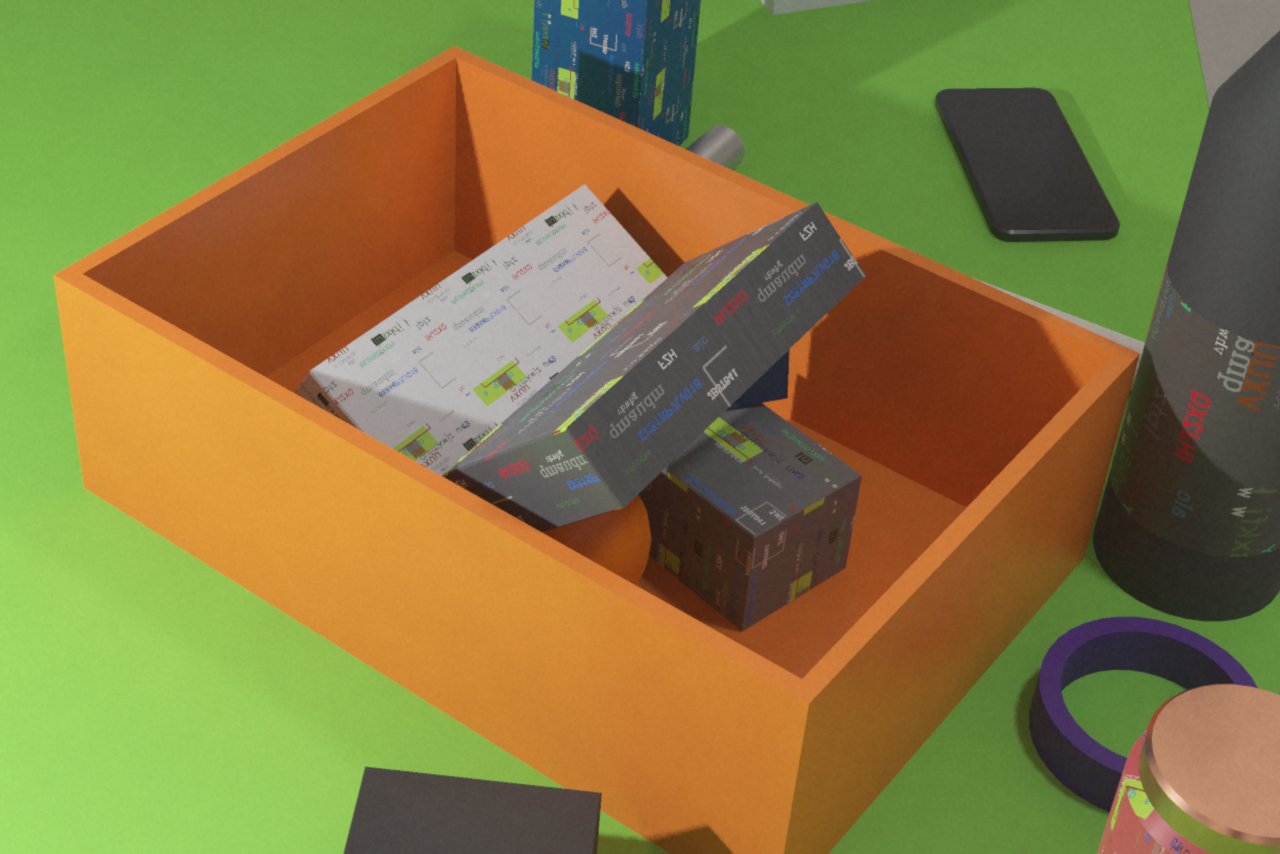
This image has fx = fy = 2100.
### Relative to the camera, is the box located at column 752, row 514 nearer than point column 588, row 35?
Yes.

### Relative to the camera, is point column 799, row 608 nearer than point column 791, row 75?
Yes.

### Relative to the camera, is point column 849, row 484 nearer than point column 687, row 134?
Yes.

### Relative to the camera, is the phone located at column 1025, row 165 nearer than point column 1222, row 634?
No.

### What's the spatial distance between the box located at column 752, row 514 and the phone located at column 1025, row 165, in cm? Round it. Say it as you would aloud.
Forty-one centimetres.

### How far away does point column 835, row 138 sit from the point where this was shot, in cm? Round it. Say it as you would aloud.
One hundred twenty-three centimetres.

